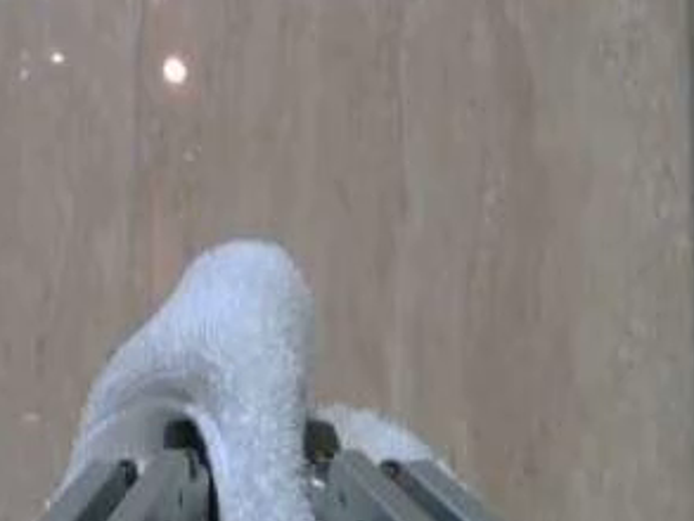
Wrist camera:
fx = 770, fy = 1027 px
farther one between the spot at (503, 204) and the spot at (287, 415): the spot at (503, 204)
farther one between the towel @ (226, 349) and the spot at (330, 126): the spot at (330, 126)
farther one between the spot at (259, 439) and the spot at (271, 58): the spot at (271, 58)
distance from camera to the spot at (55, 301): 15 inches
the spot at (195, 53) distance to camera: 15 inches
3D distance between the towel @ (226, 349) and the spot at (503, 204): 9 inches
